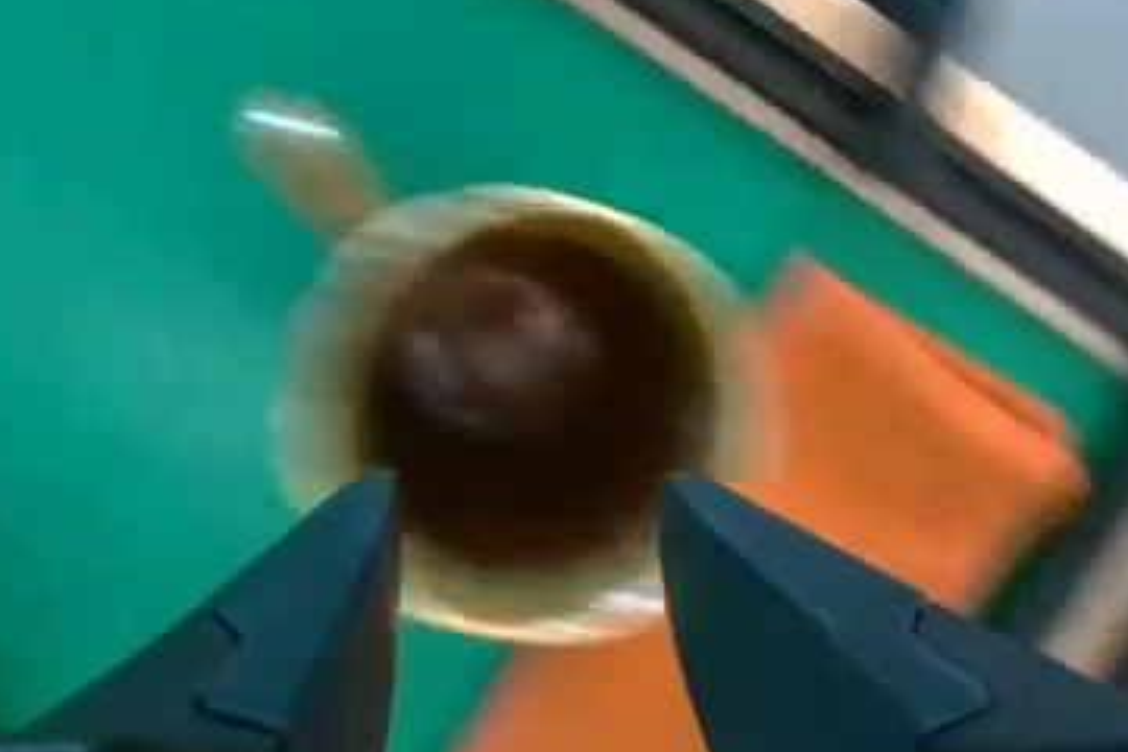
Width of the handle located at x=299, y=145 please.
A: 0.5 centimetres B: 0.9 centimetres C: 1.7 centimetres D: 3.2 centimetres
D
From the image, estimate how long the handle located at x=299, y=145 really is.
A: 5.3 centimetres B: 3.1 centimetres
A
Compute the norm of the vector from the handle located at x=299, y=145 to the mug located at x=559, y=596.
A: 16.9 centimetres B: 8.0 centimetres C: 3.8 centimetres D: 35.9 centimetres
A
